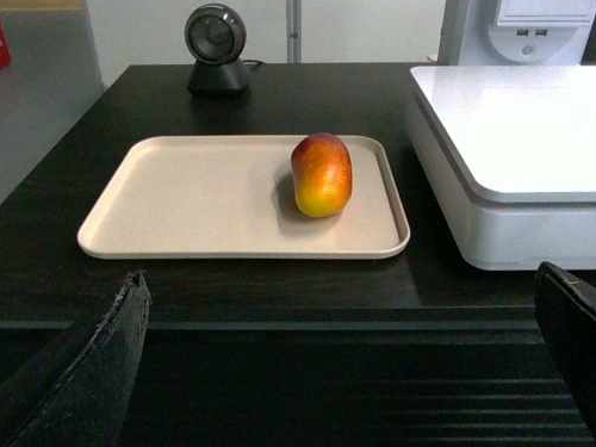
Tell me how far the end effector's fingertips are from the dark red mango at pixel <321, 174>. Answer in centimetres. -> 34.6 cm.
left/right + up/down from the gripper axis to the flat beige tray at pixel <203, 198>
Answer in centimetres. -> Left by 10.2 cm, then down by 20.8 cm.
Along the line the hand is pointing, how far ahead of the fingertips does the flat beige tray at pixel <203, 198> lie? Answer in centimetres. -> 34.1 cm.
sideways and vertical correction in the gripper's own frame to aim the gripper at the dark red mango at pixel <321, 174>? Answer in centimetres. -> Right by 1.7 cm, then down by 15.9 cm.
